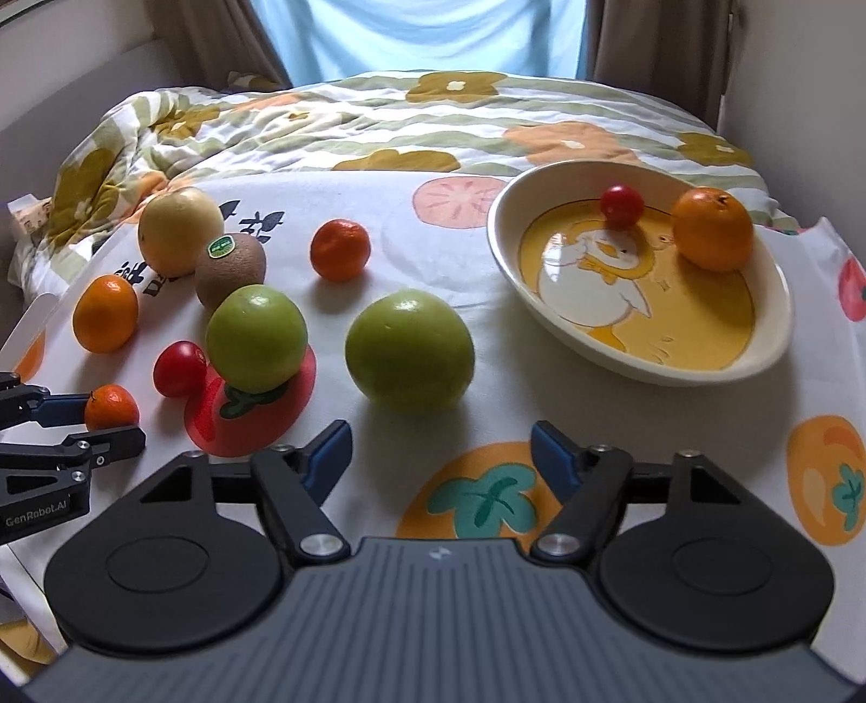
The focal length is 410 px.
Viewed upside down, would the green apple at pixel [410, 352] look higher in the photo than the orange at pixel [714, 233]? yes
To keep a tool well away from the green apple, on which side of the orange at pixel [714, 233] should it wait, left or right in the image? right
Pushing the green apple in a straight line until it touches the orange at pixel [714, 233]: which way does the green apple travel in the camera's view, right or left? right
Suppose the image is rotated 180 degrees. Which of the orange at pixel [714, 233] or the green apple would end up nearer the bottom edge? the orange
